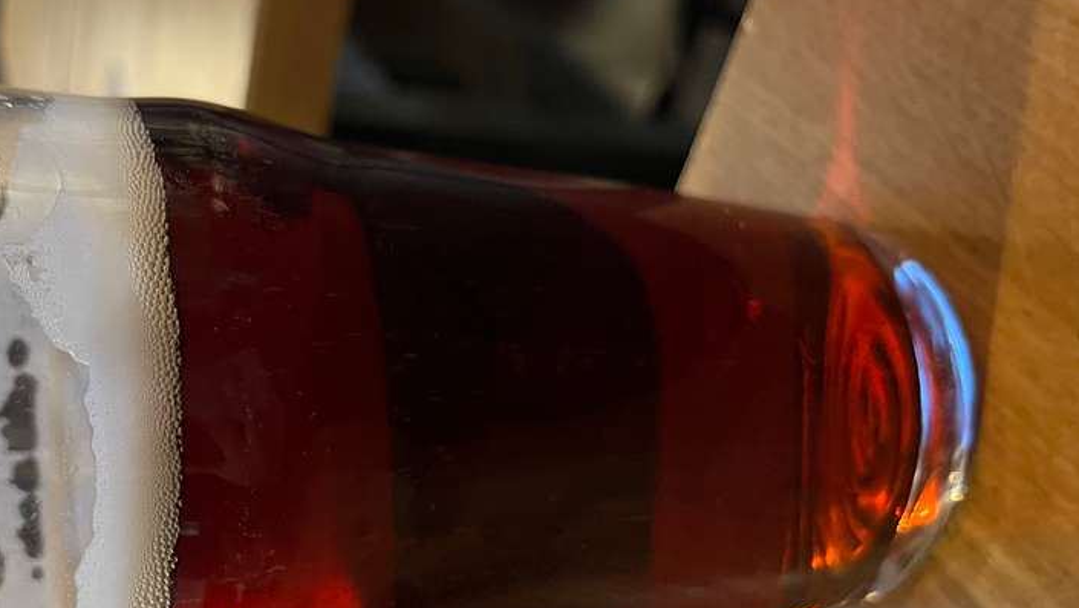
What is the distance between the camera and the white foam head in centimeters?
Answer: It's roughly 25.2 cm from the lens.
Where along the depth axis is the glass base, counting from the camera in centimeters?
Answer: Estimated at 28.8 cm.
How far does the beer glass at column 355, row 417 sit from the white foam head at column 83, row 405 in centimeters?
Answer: Roughly 3.7 cm in a straight line.
